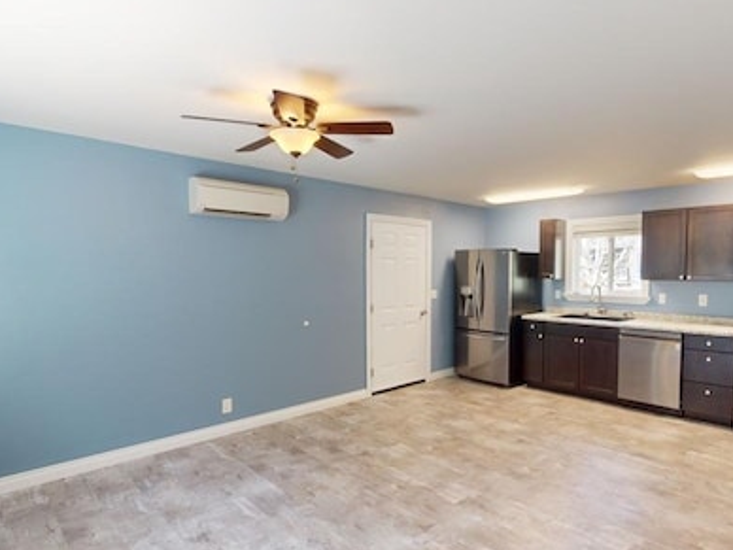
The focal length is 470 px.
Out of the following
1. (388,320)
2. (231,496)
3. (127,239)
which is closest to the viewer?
(231,496)

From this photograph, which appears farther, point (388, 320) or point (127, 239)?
point (388, 320)

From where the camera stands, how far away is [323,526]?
109 inches

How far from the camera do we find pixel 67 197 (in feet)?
12.1

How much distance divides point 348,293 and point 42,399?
2.72 meters

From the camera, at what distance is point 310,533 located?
8.84 feet

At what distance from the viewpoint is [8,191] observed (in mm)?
3503

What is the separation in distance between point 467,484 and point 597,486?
89 cm

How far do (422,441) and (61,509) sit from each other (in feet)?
8.14

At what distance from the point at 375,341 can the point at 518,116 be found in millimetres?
3322

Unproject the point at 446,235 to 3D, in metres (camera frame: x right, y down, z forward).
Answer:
(1.13, -0.52, 6.26)

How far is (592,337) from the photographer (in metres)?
4.89

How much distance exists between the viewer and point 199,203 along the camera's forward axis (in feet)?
13.5

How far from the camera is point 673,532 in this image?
7.77 feet

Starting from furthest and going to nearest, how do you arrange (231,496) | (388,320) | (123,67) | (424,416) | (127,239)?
1. (388,320)
2. (424,416)
3. (127,239)
4. (231,496)
5. (123,67)

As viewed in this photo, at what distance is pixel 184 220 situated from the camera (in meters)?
4.20

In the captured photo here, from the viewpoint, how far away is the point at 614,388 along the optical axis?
4.67 meters

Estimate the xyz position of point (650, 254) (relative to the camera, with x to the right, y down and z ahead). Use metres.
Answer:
(3.07, -0.22, 4.65)

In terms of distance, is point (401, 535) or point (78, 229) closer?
point (401, 535)

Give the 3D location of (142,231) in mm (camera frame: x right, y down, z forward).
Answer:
(-1694, -324, 4005)

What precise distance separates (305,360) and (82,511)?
7.22 feet

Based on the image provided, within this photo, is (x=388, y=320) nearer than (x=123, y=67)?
No

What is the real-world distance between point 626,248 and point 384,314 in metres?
2.99
